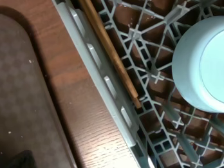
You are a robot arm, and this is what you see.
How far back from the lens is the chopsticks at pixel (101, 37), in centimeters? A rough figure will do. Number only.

28

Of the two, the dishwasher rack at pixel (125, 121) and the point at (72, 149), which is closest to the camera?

dishwasher rack at pixel (125, 121)

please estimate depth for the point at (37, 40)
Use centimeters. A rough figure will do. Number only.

31

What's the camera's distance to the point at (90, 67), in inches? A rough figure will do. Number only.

8

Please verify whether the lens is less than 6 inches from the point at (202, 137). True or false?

False.

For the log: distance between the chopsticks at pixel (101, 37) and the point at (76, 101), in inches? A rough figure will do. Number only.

4

